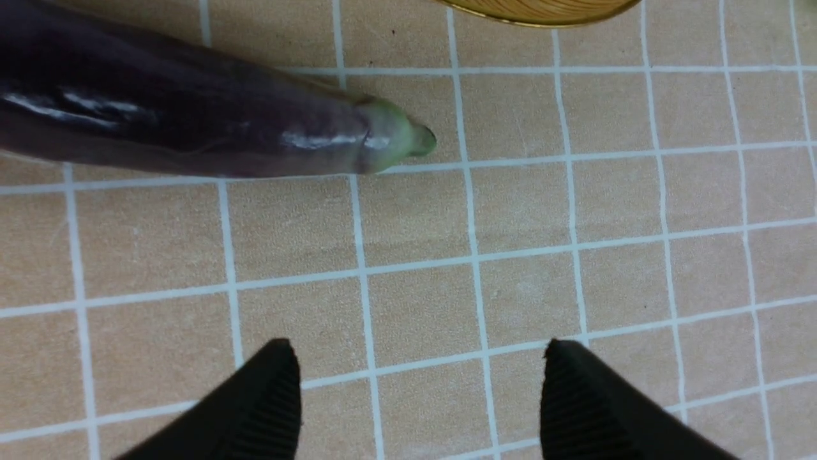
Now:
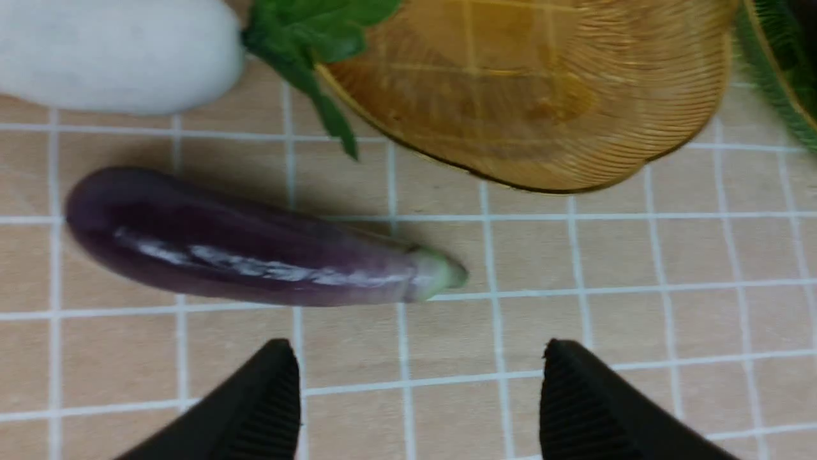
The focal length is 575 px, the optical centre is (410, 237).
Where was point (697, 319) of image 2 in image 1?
[694, 187]
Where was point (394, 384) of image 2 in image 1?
[348, 272]
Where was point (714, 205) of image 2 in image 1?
[715, 57]
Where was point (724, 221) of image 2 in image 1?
[725, 76]
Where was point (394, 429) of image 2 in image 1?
[353, 323]
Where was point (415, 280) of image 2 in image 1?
[369, 141]
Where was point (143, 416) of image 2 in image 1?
[28, 322]
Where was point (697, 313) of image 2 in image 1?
[694, 181]
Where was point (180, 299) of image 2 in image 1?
[67, 174]
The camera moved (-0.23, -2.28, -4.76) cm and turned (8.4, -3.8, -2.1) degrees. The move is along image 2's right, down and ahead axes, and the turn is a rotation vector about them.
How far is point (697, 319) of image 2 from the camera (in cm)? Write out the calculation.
Same point in image 1: (694, 187)
Lens distortion: small
Without the rotation = (694, 187) rotated by (-8.4, 3.8, 2.1) degrees = (743, 283)
Shift in x = 743 - 697 = 46 px
Pixels from centre = 743 - 410 = 333 px
Depth = (focal length * move right - pixels from centre * move ahead) / shift = (575 * (-0.23) - 333 * (-4.76)) / 46 = (-132.25 - (-1585.08)) / 46 = 1452.83 / 46 = 31.6 cm
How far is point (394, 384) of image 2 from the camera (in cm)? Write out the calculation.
Same point in image 1: (348, 272)
Lens distortion: small
Without the rotation = (348, 272) rotated by (-8.4, 3.8, 2.1) degrees = (383, 356)
Shift in y = 356 - 384 = -28 px
Pixels from centre = 356 - 237 = 119 px
Depth = (focal length * move down - pixels from centre * move ahead) / shift = (575 * (-2.28) - 119 * (-4.76)) / (-28) = (-1311 - (-566.44)) / (-28) = -744.56 / (-28) = 26.6 cm
